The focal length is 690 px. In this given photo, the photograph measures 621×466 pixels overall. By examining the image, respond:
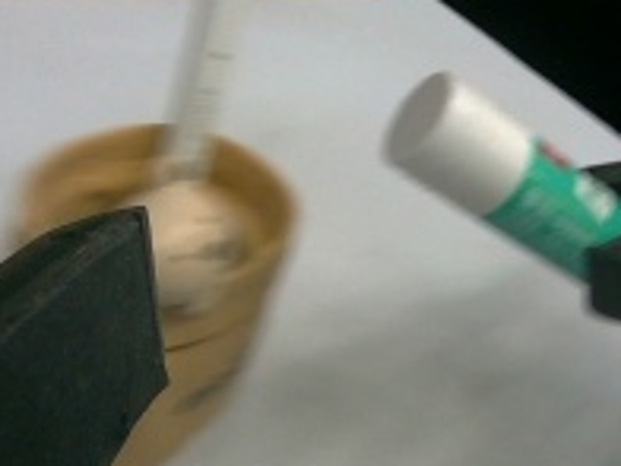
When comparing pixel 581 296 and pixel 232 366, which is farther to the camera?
pixel 581 296

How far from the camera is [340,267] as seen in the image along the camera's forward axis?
31.6cm

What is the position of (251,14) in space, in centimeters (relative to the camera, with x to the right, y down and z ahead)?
(-3.8, -15.0, 48.1)

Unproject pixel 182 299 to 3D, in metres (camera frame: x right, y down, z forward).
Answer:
(-0.028, 0.015, 0.163)

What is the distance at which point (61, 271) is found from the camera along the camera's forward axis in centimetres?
7.0

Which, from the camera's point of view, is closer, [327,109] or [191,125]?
[191,125]

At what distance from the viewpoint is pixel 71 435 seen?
7.1cm

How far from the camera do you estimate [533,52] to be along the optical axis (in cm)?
123.4

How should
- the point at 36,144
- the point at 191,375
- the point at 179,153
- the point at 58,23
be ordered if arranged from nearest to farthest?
the point at 191,375, the point at 179,153, the point at 36,144, the point at 58,23

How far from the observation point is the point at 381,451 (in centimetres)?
24.9

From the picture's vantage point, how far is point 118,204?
0.744ft

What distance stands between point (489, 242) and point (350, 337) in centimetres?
11.8

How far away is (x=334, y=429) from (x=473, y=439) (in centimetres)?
5.7

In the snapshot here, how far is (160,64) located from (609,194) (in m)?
0.282

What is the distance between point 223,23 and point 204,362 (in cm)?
9.6

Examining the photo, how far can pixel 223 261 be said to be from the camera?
0.165 meters

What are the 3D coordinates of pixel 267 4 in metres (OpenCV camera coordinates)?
(-0.029, -0.164, 0.502)

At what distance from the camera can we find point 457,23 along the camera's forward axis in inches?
23.47

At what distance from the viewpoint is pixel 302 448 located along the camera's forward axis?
0.242 m

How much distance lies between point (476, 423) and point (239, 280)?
13.5cm

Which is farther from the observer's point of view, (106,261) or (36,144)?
(36,144)

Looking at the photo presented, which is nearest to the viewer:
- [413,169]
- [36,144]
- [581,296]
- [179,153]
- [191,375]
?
[413,169]
